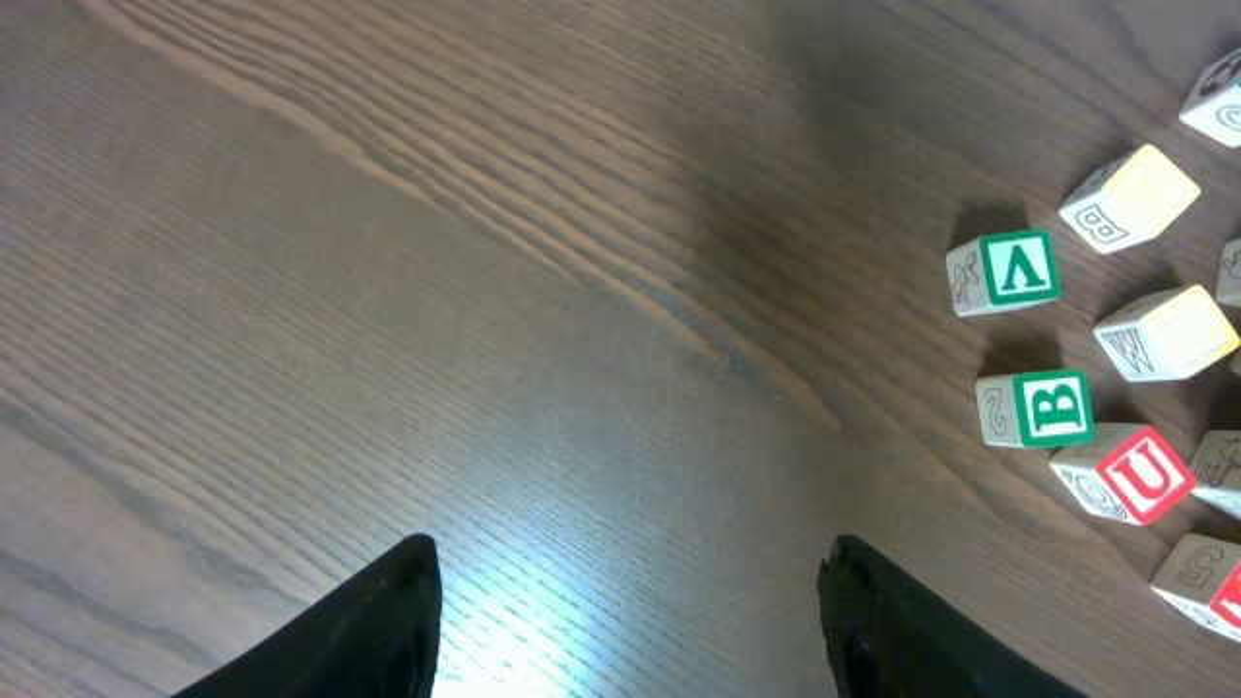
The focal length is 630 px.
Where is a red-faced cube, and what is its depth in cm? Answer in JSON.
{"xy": [1127, 475], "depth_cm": 25.1}
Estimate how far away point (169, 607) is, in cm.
28.8
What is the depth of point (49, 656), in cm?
28.7
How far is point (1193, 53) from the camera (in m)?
0.298
